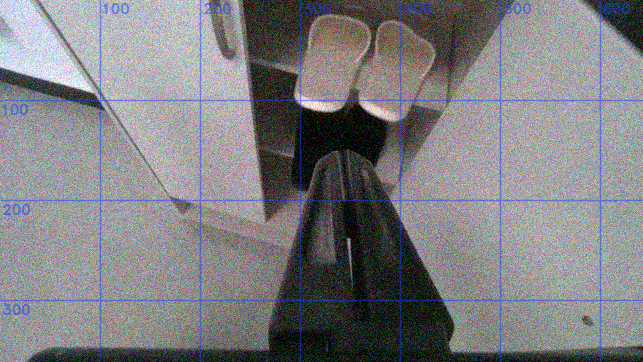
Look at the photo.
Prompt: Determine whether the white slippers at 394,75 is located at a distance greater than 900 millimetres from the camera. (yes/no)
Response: No.

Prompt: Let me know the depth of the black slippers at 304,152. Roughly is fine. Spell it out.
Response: Six hundred ninety-one millimetres.

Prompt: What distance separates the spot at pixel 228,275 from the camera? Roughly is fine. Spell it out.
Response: One thousand forty-six millimetres.

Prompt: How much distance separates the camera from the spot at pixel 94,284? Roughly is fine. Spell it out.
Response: One thousand twelve millimetres.

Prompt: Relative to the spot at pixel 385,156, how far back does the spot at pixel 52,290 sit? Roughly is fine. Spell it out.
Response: Three hundred twenty millimetres.

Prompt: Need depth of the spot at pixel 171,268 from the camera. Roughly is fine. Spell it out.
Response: One thousand thirty-nine millimetres.

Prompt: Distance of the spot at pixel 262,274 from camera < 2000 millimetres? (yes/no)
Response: Yes.

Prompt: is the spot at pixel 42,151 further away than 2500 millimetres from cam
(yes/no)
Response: No.

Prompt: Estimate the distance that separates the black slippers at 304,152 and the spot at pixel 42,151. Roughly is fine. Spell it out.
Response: Nine hundred seventy-three millimetres.

